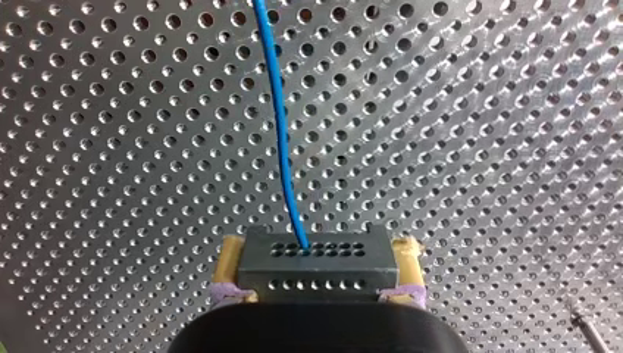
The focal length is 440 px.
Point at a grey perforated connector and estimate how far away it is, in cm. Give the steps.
Position in the image: (316, 258)
Edge pixels: (235, 262), (395, 262)
Apparent span = 395 − 235 = 160 px
True span ≈ 4.2 cm
Distance = focal length × true span ÷ apparent span = 440 × 4.2 ÷ 160 = 11.6 cm
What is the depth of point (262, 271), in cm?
11.3
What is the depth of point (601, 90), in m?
0.286
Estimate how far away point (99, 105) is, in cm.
29.9
